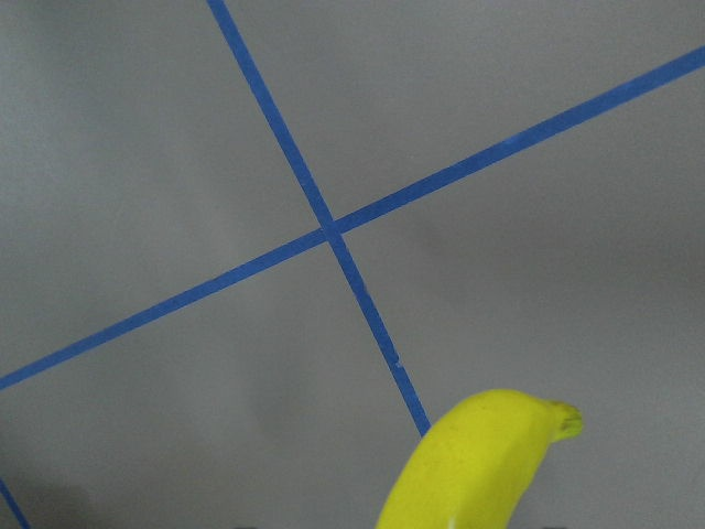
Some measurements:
From this vantage point, how far off is the spot at pixel (466, 257)? [millimetres] Number only.
324
camera to the spot at pixel (324, 103) distance pls
[millimetres] Number only.
322
how far is it the spot at pixel (324, 444) to the spot at pixel (231, 380)
[millimetres] Number only.
85
How far apart, point to point, are the spot at pixel (324, 103) and the spot at pixel (466, 257)? [millimetres] Number only.
133
What's the depth of the spot at pixel (324, 444) in this frame? [millimetres] Number only.
381
The spot at pixel (199, 327) to the spot at pixel (242, 136), how far? [millimetres] Number only.
146
Judge whether the spot at pixel (242, 136) lies more than 200 mm away from the camera.
yes
